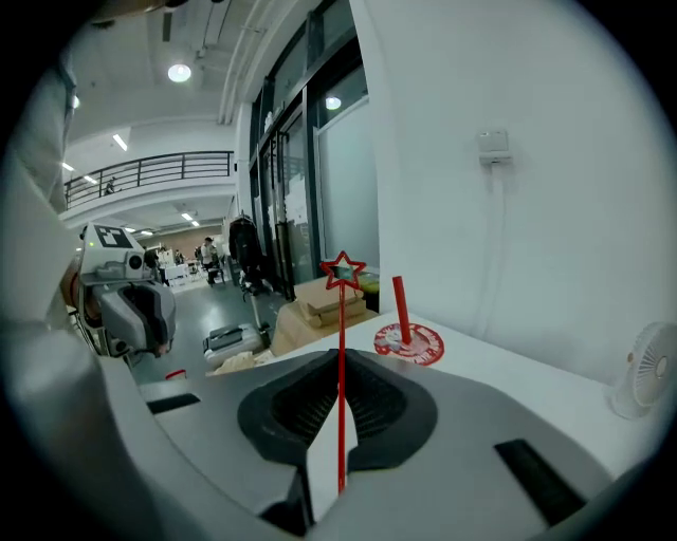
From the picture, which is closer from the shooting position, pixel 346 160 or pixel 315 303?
pixel 315 303

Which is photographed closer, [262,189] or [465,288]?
[465,288]

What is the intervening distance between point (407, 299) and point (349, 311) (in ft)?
0.733

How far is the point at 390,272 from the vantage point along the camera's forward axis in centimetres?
56.5

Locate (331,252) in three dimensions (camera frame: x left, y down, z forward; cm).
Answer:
(8.8, -18.8, 141.9)

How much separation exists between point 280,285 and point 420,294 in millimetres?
2459

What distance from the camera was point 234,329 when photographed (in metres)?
0.757

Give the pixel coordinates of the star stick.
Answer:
(341, 318)

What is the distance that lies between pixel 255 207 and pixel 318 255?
279.8 cm

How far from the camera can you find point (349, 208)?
44.55 inches

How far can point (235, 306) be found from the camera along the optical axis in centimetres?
237.5

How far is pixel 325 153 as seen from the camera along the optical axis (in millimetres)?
1197

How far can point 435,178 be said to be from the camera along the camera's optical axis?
384 mm

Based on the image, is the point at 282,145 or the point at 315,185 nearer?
the point at 315,185

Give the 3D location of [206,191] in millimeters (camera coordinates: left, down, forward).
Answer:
(3349, -2024, 3015)

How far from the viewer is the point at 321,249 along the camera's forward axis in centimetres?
148.6

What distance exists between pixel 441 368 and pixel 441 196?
1.462 ft

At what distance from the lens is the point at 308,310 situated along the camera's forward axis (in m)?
0.558
